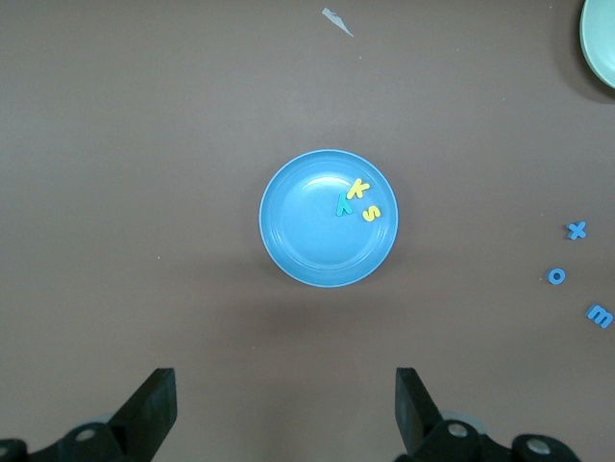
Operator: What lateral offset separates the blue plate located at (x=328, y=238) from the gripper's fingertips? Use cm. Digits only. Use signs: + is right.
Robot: 4
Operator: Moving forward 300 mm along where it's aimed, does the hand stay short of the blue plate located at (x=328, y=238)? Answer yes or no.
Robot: Yes.
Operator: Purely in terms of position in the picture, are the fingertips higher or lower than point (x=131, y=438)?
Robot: Higher.
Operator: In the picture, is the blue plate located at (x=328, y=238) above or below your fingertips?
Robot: Above.
